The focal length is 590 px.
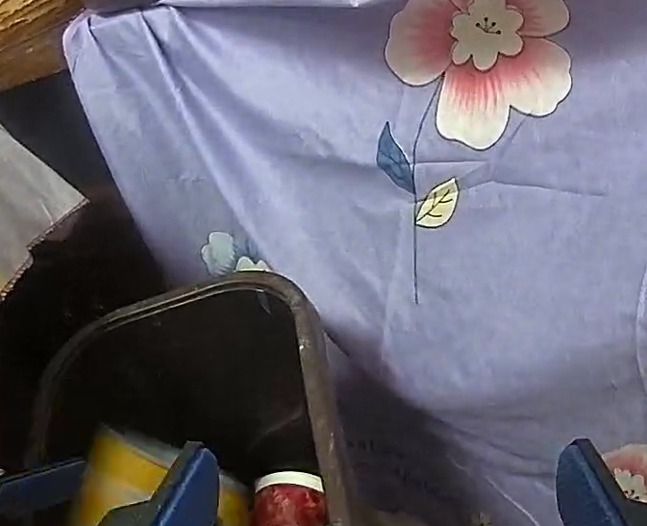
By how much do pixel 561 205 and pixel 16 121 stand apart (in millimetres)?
641

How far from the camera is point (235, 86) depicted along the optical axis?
0.53 metres

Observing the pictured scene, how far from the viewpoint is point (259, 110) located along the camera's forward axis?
52.4 cm

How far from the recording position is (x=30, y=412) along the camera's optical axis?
383mm

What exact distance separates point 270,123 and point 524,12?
24.6 centimetres

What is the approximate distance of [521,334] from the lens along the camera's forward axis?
399mm

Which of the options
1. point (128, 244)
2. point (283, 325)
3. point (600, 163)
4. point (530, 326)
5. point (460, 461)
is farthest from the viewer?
point (128, 244)

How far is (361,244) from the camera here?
1.692 feet

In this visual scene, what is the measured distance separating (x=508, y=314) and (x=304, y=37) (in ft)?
0.93

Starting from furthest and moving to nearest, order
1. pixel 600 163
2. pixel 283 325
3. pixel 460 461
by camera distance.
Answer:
pixel 460 461 → pixel 283 325 → pixel 600 163

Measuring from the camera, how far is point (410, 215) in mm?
478

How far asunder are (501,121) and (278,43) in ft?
0.69

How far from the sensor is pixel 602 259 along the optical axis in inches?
13.25

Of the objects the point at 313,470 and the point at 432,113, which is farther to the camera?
the point at 313,470

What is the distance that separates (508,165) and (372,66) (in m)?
0.14

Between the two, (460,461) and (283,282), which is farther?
(460,461)

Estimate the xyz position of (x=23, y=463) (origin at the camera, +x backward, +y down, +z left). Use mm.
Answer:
(-347, 131, 206)

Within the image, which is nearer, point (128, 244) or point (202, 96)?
point (202, 96)

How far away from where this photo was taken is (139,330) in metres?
0.44

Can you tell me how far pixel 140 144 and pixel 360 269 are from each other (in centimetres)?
28.5

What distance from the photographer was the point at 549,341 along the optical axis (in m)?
0.38

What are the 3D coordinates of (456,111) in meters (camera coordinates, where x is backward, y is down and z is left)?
(-0.429, -0.116, -0.098)

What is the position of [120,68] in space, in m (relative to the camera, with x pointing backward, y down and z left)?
(-0.577, -0.205, 0.217)
